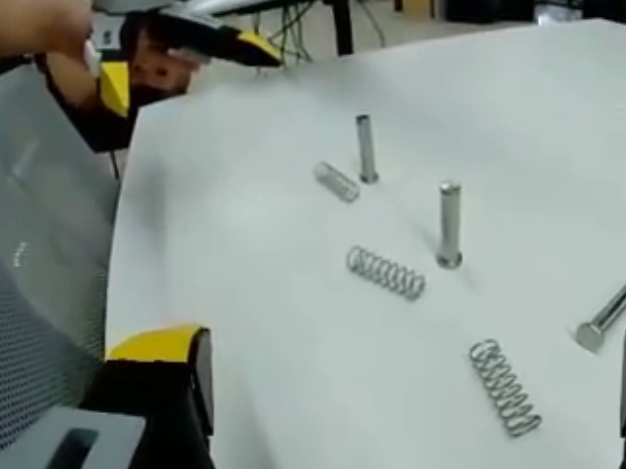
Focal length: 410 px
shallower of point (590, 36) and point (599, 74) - Point (599, 74).
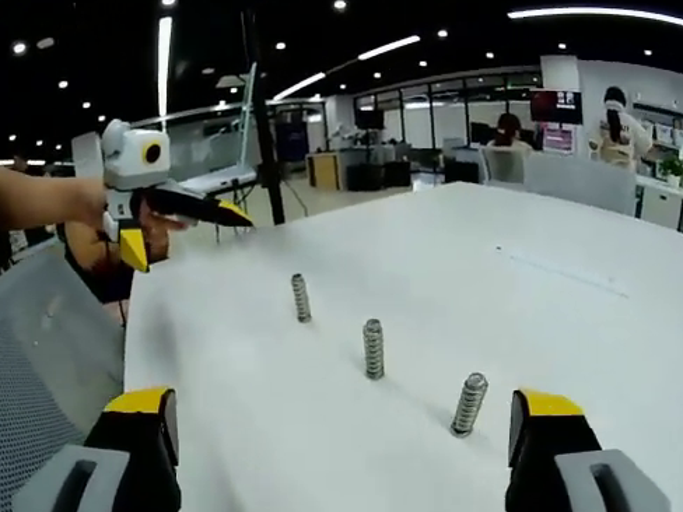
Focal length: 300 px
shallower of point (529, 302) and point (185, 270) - Point (529, 302).
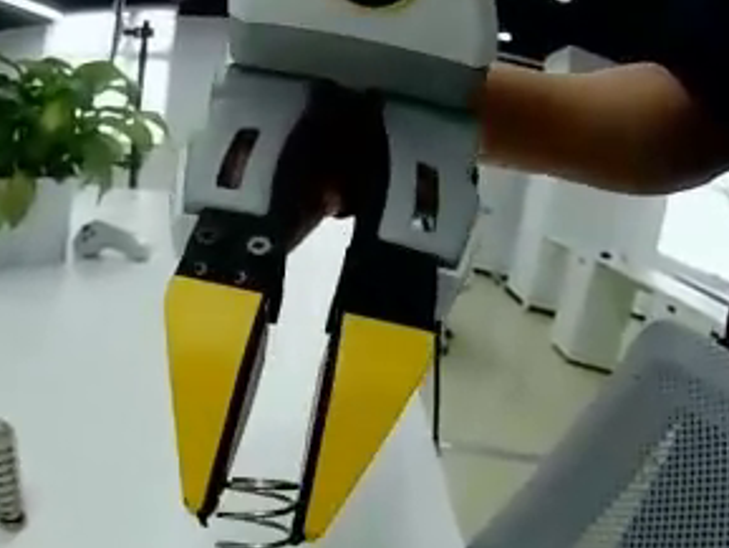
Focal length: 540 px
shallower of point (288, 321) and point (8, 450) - Point (8, 450).
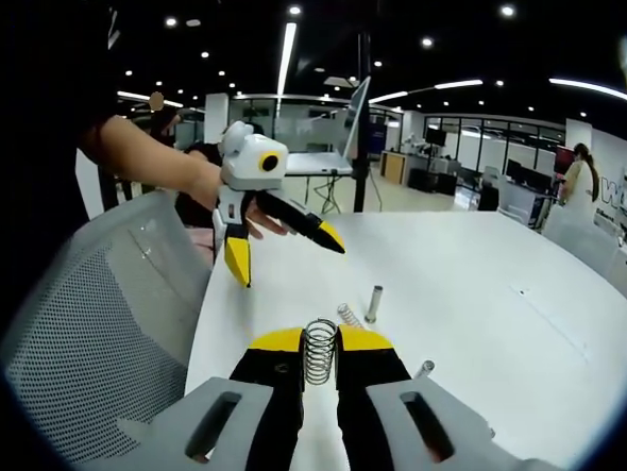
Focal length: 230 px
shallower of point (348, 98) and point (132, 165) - Point (132, 165).
